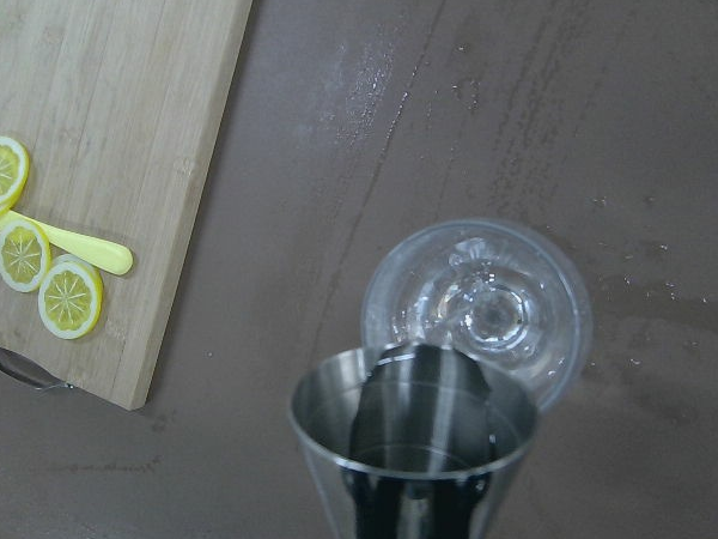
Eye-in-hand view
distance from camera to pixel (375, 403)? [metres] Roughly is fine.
0.19 m.
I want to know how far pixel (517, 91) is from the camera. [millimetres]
349 mm.
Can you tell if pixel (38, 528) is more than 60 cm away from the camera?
No.
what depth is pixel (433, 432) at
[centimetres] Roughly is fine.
18 cm.
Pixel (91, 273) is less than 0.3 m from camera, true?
No.
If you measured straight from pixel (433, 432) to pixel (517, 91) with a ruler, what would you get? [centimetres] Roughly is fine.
25 cm.
